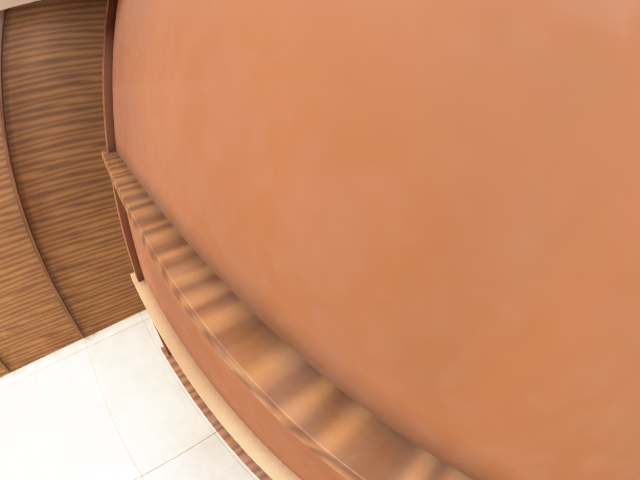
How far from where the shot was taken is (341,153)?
133 mm

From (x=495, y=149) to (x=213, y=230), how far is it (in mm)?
259

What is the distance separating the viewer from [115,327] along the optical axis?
1860mm

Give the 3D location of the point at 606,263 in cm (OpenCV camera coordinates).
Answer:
(10.6, 0.9, 6.2)

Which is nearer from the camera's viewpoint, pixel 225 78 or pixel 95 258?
pixel 225 78

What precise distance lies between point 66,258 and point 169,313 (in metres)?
1.49

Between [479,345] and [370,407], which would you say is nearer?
[479,345]

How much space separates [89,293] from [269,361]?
227.8 centimetres

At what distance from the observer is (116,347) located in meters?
1.71

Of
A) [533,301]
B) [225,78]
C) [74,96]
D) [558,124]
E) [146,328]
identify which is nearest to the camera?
[558,124]

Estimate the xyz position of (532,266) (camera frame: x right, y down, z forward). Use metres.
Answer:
(0.084, 0.010, 0.086)

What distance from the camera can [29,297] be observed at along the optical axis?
117.2 centimetres

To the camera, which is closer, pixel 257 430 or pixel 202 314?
pixel 202 314

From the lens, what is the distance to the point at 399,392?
0.526ft

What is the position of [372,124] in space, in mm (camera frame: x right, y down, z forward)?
(24, -52, 116)

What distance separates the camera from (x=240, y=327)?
250 mm

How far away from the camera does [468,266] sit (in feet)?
0.35

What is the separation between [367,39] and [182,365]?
903 mm

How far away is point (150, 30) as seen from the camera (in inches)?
10.64

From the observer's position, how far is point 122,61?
17.07 inches

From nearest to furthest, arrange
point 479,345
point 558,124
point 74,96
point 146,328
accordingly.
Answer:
1. point 558,124
2. point 479,345
3. point 74,96
4. point 146,328

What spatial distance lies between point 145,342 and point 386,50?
2.45m

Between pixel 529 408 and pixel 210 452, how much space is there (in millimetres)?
1870
